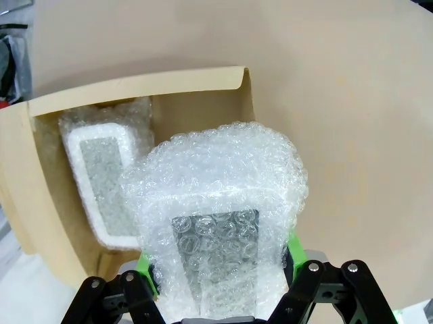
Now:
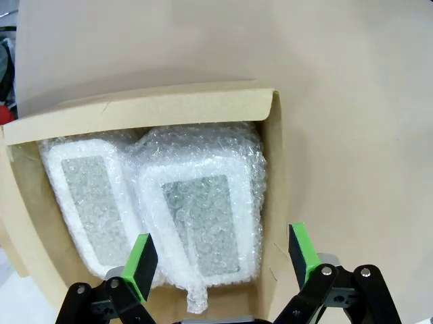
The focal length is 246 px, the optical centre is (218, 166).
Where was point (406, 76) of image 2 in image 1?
[374, 63]
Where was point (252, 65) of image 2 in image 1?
[236, 55]
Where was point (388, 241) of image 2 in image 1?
[367, 216]
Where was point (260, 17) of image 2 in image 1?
[244, 17]
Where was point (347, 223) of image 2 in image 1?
[326, 195]
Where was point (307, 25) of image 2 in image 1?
[283, 22]
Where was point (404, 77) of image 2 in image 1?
[373, 64]
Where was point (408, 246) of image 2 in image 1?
[388, 222]
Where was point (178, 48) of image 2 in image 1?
[176, 42]
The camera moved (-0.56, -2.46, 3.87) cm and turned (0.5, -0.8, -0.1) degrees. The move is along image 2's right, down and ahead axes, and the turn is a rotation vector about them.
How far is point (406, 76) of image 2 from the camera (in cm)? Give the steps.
In image 1: (374, 63)
Lens distortion: too large to triangulate
Depth ≈ 17.5 cm
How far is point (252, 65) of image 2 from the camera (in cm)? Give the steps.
In image 1: (236, 55)
Lens distortion: too large to triangulate
Depth ≈ 18.5 cm
